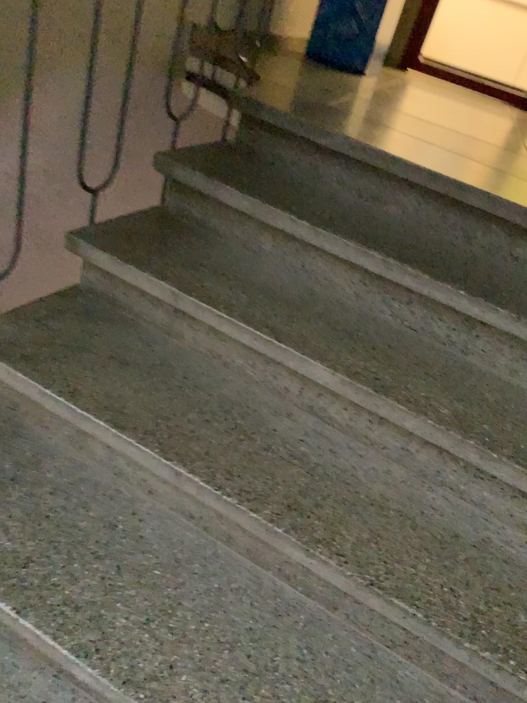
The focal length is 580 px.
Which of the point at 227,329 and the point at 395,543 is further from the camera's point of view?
the point at 227,329

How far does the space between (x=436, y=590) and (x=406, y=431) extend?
1.02 ft

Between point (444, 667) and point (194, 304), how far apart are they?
0.86 metres

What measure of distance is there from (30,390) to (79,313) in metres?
0.32

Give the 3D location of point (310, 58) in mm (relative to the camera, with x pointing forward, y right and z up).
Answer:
(3258, 265, 1594)

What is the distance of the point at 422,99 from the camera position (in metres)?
2.99

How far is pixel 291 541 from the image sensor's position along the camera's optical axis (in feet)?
3.41

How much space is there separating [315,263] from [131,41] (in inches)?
44.1

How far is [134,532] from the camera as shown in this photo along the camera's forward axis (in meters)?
1.14

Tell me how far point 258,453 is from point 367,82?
2.36 meters

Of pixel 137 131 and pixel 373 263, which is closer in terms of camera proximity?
pixel 373 263

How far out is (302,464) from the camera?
1194 mm

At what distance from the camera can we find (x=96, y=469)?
48.9 inches

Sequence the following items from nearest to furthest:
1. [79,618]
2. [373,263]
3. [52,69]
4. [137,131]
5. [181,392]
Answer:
1. [79,618]
2. [181,392]
3. [373,263]
4. [52,69]
5. [137,131]

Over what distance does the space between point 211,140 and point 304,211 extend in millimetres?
840

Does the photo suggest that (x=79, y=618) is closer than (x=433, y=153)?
Yes

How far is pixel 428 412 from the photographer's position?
1.18 m

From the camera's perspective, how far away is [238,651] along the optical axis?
1.00m

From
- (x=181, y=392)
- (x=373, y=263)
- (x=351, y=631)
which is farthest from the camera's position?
(x=373, y=263)

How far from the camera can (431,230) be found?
63.1 inches

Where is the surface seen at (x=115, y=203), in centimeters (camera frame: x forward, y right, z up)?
(236, -59, 57)

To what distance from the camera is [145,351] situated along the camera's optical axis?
1379mm

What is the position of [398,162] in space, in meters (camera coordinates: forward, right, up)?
(1.59, 0.37, 0.49)
